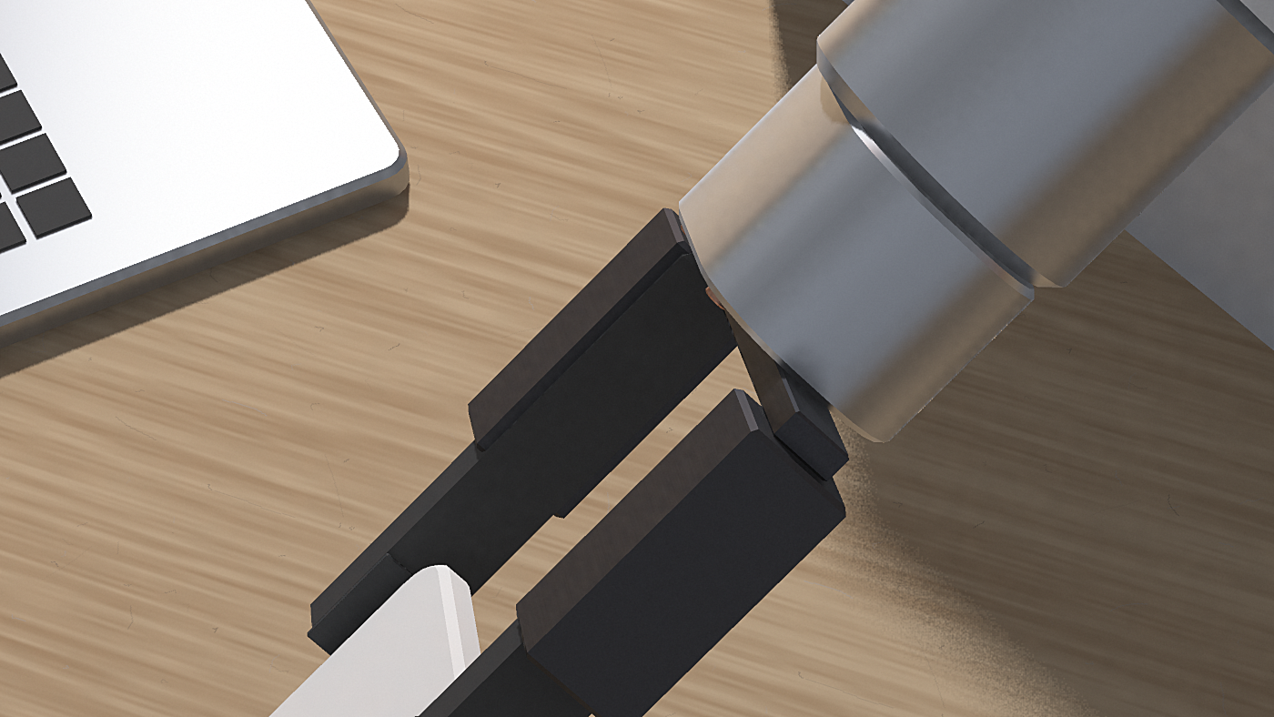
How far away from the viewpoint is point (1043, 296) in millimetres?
1262

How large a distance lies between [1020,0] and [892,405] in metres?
0.071

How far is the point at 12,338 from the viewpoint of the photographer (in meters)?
1.268

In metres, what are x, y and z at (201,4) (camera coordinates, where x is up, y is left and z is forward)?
(0.099, 0.122, 1.338)

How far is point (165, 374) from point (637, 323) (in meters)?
0.416

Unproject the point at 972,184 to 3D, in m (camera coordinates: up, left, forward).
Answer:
(0.029, -0.056, 0.792)

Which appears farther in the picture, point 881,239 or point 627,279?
point 627,279

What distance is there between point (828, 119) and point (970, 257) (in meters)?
0.036

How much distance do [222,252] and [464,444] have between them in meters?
0.094

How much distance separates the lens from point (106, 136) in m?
1.305

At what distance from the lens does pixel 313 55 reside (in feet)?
4.335

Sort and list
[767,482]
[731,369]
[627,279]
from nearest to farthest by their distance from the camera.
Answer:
[767,482], [627,279], [731,369]

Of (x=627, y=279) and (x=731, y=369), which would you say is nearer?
(x=627, y=279)

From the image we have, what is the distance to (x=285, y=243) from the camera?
1.291 m

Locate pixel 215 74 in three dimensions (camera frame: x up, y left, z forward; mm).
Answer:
(78, 116, 1319)

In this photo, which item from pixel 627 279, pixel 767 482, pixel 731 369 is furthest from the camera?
pixel 731 369

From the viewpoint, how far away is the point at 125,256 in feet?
4.182

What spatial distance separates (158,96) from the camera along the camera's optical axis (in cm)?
131.4

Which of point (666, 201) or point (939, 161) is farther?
point (666, 201)

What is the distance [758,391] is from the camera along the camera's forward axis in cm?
79.6

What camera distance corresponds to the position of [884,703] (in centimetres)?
117.5

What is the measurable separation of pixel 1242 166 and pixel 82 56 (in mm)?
330

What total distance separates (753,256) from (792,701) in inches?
15.47
